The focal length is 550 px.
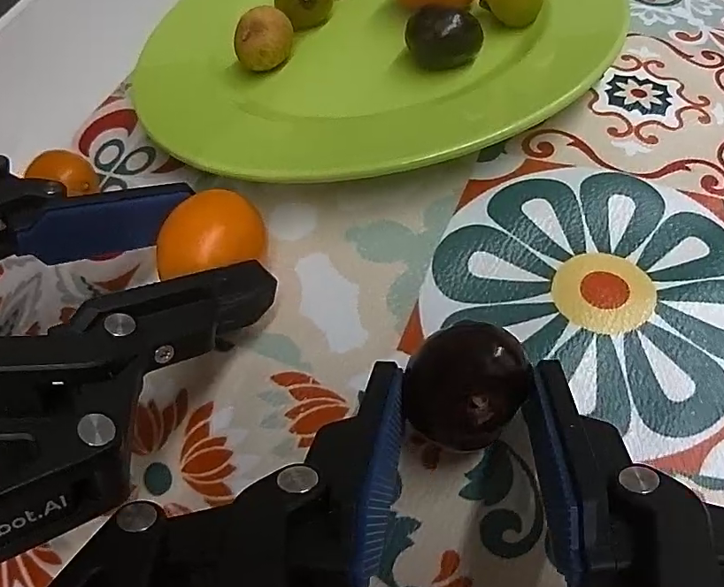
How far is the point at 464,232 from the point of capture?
160 millimetres

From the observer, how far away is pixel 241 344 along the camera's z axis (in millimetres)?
157

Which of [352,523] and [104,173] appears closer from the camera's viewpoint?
[352,523]

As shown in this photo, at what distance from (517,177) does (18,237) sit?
0.15 m

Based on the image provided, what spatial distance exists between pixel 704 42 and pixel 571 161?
105 mm

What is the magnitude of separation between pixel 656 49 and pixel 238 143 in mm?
173

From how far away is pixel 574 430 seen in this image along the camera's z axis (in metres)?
0.09

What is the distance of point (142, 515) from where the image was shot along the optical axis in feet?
0.25

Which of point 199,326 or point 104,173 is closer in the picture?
point 199,326

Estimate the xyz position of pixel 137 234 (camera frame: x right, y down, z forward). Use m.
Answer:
(-0.068, -0.016, 0.155)

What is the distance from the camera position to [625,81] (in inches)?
7.11

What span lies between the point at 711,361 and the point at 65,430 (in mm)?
148

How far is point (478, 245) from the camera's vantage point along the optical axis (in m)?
0.16

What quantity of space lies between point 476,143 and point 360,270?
0.165ft

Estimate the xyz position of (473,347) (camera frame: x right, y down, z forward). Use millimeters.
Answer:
(23, 11, 111)

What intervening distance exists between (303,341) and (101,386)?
6.7 cm

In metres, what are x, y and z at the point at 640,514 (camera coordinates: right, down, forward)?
(0.039, 0.034, 0.068)

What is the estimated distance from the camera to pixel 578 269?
5.73 inches

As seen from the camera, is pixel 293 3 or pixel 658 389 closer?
pixel 658 389

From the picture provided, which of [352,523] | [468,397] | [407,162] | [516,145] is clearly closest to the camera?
[352,523]

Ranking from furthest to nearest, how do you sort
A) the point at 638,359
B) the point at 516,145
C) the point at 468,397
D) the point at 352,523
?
the point at 516,145 → the point at 638,359 → the point at 468,397 → the point at 352,523

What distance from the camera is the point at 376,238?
0.17m

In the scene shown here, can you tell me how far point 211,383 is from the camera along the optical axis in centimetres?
15.3
